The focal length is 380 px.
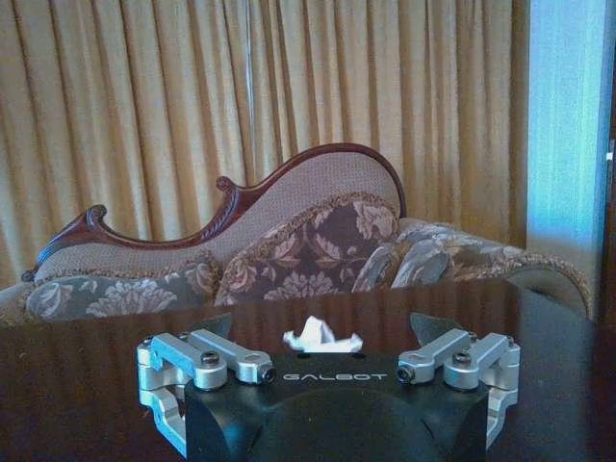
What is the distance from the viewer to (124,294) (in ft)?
4.612

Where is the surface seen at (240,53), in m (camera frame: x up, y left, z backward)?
(0.984, 0.350, -2.048)

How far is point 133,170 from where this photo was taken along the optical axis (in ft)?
6.823

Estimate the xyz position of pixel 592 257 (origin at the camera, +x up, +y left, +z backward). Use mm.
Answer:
(-100, -1192, -1545)

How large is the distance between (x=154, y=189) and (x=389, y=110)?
1.429 m

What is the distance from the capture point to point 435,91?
2.249m

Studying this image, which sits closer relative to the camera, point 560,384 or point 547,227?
point 560,384

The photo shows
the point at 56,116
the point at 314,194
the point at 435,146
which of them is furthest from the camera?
the point at 435,146

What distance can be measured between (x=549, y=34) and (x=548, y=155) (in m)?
0.545

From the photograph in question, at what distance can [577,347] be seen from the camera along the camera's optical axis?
35.3 cm

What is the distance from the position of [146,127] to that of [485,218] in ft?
6.843

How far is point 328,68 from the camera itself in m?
2.144

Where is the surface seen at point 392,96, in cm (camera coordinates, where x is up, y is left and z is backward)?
(79.5, -51.1, -218.3)

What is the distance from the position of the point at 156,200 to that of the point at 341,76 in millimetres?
1275

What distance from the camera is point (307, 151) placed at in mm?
1696

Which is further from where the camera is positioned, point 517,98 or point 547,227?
point 517,98

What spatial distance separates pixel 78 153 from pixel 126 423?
2166 mm

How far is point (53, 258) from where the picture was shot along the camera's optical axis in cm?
158.2

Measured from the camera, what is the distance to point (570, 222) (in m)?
1.659

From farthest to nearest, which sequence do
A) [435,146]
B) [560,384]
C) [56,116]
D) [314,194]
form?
[435,146]
[56,116]
[314,194]
[560,384]

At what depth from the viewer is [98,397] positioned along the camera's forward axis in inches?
12.91

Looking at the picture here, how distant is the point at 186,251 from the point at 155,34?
1.228m
